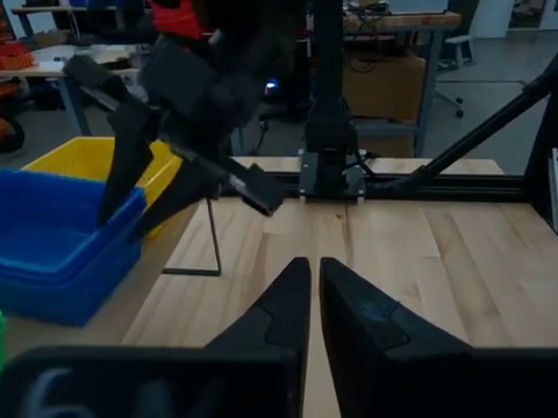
pixel <26, 72> camera range: 2.362 m
true distance pixel <372, 199> to pixel <295, 129>: 2.723 m
viewer distance to pixel <230, 246>: 0.612 m
which farther pixel <412, 58> vs pixel <429, 266>: pixel <412, 58>
foreground pick, pixel <372, 199> vs pixel <295, 129>: pixel <372, 199>
pixel <26, 72> to pixel <230, 246> dist: 2.481 m
depth at pixel <259, 171>: 0.285 m
range pixel <429, 266> to pixel <412, 58>: 2.243 m
